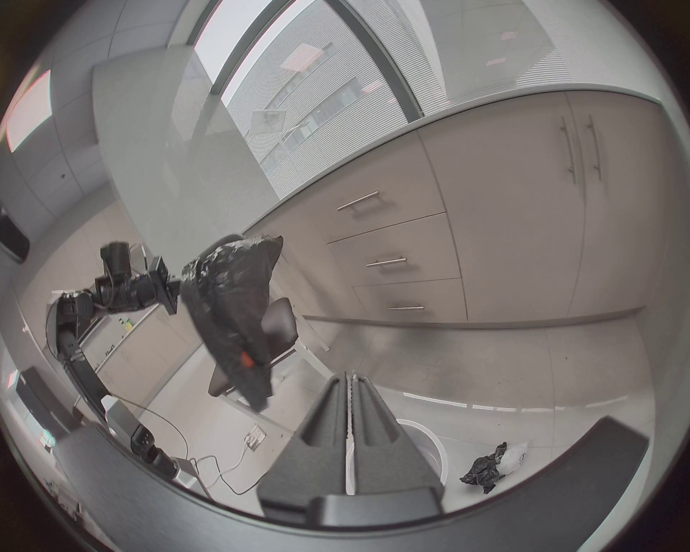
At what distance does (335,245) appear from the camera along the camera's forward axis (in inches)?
28.07

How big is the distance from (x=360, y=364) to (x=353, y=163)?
83.7cm

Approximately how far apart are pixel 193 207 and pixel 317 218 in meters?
0.961

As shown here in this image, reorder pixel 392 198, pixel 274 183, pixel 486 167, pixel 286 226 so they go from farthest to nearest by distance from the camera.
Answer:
pixel 274 183 → pixel 286 226 → pixel 392 198 → pixel 486 167

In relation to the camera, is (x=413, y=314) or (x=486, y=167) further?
(x=413, y=314)

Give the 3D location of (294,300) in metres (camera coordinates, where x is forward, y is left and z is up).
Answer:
(1.192, 0.329, -0.159)

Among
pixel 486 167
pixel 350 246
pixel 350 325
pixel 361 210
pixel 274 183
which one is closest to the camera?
pixel 486 167

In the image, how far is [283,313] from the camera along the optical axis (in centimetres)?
66.9

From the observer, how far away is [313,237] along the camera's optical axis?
29.18 inches

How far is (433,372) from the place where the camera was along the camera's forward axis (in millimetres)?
646

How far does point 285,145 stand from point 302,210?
778 millimetres

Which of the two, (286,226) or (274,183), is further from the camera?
(274,183)

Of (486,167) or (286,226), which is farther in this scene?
(286,226)

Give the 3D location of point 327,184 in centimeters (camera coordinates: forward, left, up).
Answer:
(55.7, 5.6, 29.1)

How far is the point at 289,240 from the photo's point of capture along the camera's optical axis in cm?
83.3

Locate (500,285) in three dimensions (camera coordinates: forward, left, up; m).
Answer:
(0.470, -0.479, -0.028)

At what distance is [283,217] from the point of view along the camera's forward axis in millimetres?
751

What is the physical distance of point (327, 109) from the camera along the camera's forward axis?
2.595 feet

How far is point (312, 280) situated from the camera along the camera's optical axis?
942 millimetres

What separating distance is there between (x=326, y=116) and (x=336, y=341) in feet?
4.210

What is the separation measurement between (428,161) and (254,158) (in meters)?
1.462

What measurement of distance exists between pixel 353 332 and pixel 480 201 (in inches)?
35.72

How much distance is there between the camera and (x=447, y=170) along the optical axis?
0.375 m
